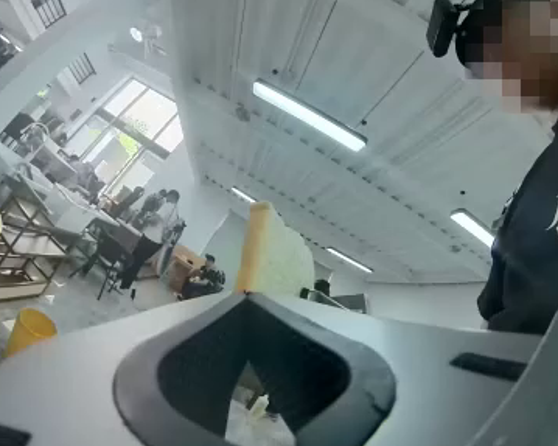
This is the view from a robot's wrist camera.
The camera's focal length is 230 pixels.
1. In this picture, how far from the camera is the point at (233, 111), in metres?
2.63
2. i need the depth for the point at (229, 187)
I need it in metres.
4.70
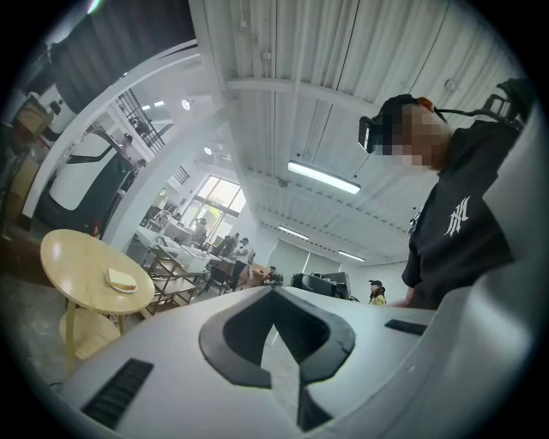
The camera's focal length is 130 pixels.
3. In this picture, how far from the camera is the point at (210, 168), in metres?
5.73
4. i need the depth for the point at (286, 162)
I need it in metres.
2.22
